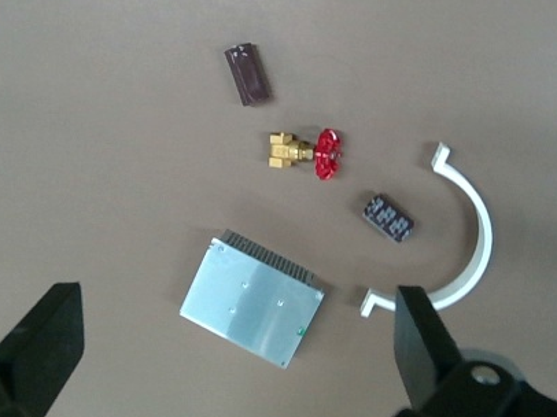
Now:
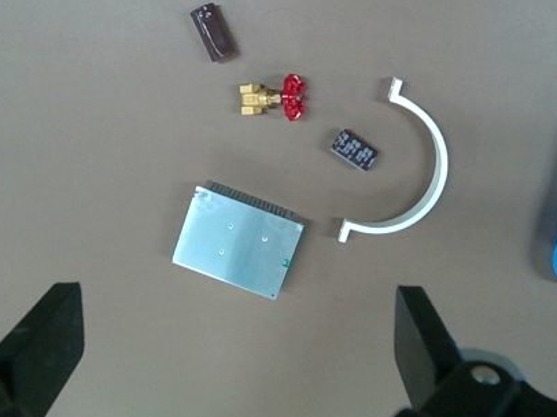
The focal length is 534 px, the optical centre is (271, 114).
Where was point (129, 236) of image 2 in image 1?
[138, 278]
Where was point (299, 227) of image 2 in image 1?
[319, 294]
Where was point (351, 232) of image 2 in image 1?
[376, 307]
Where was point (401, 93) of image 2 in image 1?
[447, 162]
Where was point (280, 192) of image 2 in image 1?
[302, 252]
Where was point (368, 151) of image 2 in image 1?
[403, 222]
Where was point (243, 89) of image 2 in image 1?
[273, 140]
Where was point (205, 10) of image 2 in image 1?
[240, 50]
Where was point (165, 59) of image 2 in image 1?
[193, 96]
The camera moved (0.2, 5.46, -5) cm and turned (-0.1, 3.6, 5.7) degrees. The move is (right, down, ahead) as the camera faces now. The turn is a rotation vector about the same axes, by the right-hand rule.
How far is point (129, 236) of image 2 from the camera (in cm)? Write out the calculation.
Match in image 1: (138, 278)
Lens distortion: small
With the camera's turn undone = (138, 278) rotated by (0.1, -3.6, -5.7) degrees = (119, 294)
Disparity in y = 294 - 236 = 58 px
Pixels from centre = 294 - 114 = 180 px
Depth = (focal length · move down - pixels from centre · move ahead) / disparity = (534 · 5.46 - 180 · (-5)) / 58 = (2915.64 - (-900)) / 58 = 3815.64 / 58 = 65.8 cm
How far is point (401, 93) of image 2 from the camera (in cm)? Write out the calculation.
Match in image 1: (447, 162)
Lens distortion: small
With the camera's turn undone = (447, 162) rotated by (0.1, -3.6, -5.7) degrees = (414, 144)
Disparity in y = 144 - 93 = 51 px
Pixels from centre = 144 - 114 = 30 px
Depth = (focal length · move down - pixels from centre · move ahead) / disparity = (534 · 5.46 - 30 · (-5)) / 51 = (2915.64 - (-150)) / 51 = 3065.64 / 51 = 60.1 cm
